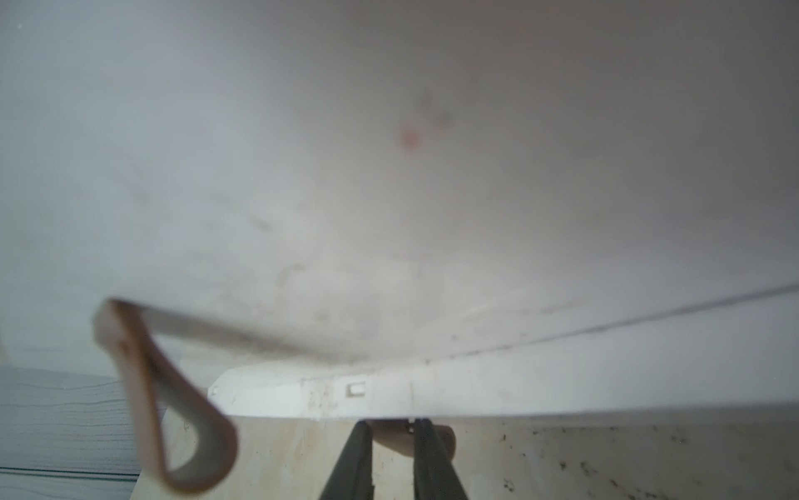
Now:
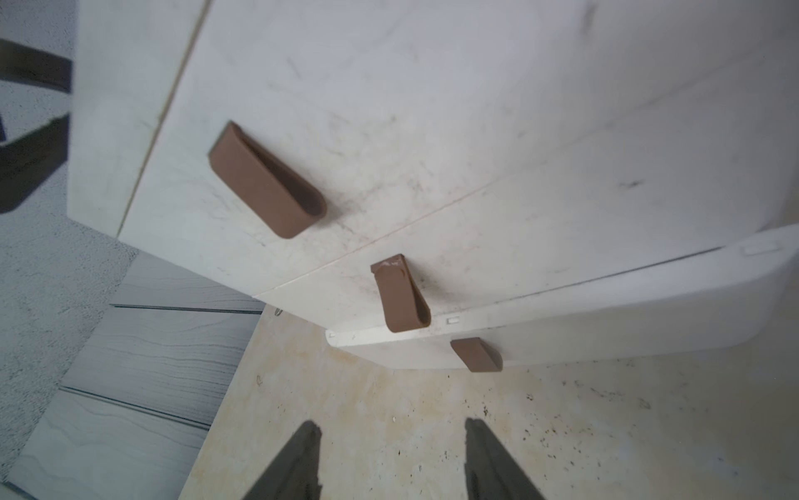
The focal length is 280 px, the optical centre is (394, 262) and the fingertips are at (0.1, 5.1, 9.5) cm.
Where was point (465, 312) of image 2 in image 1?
[375, 375]
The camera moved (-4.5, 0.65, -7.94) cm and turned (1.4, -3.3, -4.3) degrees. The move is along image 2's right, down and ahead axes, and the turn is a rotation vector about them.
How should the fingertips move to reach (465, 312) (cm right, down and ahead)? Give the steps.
Same point in image 1: (375, 375)
Lens distortion: small
With the camera's turn undone = (375, 375) rotated by (-1.4, 3.3, 4.3) degrees = (382, 382)
Disparity in x = 382 - 465 = -83 px
Pixels from centre = 382 - 394 = -12 px
Depth = (focal length * move right - pixels from centre * move ahead) / disparity = (280 * (-4.5) - (-12) * (-7.94)) / (-83) = (-1260 - 95.28) / (-83) = -1355.28 / (-83) = 16.3 cm
Right of the camera: about 4.2 cm
Down from the camera: about 2.7 cm
From the fingertips = (right, down, depth) - fingertips = (4.2, 2.7, 16.3) - (0.1, 5.1, 9.5) = (4.1, -2.4, 6.8) cm
Would the fingertips close on that exact spot? no
